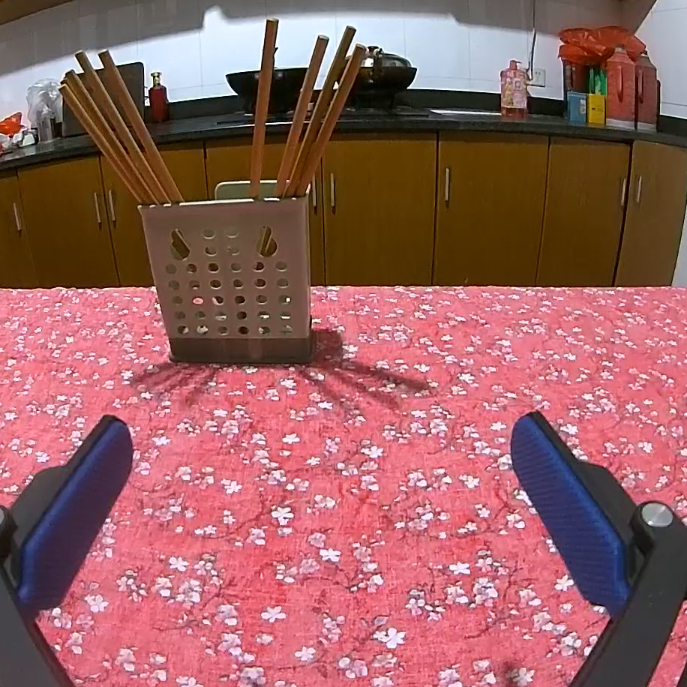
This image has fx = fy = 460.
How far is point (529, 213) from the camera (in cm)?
152.0
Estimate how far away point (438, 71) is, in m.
1.824
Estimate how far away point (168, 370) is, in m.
0.382
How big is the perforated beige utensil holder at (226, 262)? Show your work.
True size ≈ 15.6 cm
Opposite edges: (222, 183), (228, 363)
Apparent size = √((228 − 222)² + (363 − 183)²) = 180 px
